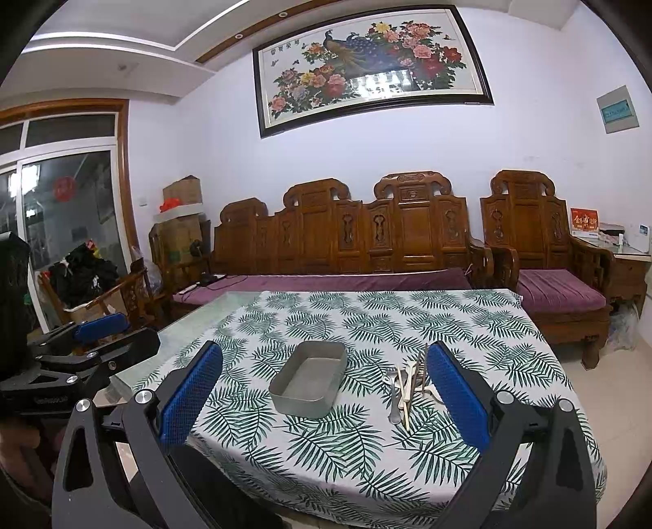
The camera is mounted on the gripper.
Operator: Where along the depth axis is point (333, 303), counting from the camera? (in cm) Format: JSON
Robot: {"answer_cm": 97.8}
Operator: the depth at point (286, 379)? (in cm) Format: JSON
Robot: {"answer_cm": 53.6}
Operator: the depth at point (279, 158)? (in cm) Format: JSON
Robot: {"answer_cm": 184.4}
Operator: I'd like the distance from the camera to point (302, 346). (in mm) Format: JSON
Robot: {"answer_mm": 624}
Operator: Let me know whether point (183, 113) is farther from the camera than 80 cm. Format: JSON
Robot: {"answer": true}
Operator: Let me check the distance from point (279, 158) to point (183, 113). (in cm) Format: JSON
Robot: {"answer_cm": 153.5}
